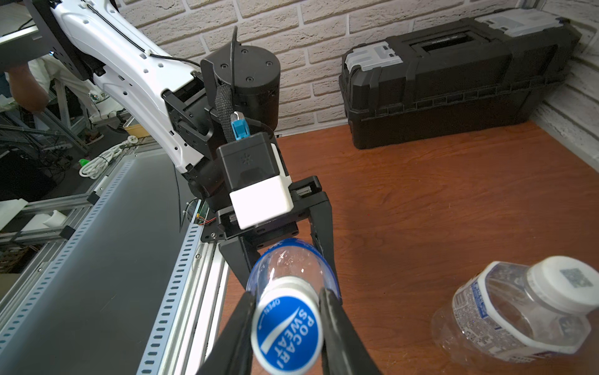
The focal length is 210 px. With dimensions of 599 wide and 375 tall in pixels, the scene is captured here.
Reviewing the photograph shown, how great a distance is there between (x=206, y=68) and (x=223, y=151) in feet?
0.350

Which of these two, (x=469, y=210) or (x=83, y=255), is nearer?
(x=469, y=210)

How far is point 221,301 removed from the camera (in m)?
0.395

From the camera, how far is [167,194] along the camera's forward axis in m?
0.612

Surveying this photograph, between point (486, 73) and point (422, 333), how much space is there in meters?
0.460

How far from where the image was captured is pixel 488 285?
17.9 centimetres

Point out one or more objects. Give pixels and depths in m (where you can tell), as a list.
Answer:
- wide white screw cap (563, 282)
- blue plastic screw cap (286, 338): 0.077 m

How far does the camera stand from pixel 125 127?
82.6cm

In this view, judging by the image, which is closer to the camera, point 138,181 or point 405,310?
point 405,310

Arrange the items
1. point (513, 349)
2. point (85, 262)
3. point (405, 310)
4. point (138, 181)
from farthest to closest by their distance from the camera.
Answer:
point (138, 181)
point (85, 262)
point (405, 310)
point (513, 349)

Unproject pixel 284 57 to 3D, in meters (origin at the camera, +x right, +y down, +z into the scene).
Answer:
(-0.011, -0.327, 0.582)

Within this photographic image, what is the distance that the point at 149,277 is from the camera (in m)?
0.458

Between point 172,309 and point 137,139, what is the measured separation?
71.1cm

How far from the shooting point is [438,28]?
0.489 m

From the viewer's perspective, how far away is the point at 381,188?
0.465 m

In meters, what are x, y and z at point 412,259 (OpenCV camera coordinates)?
(0.214, 0.120, 0.361)

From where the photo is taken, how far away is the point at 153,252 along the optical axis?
19.58 inches

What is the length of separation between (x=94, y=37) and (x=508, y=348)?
1.668 ft
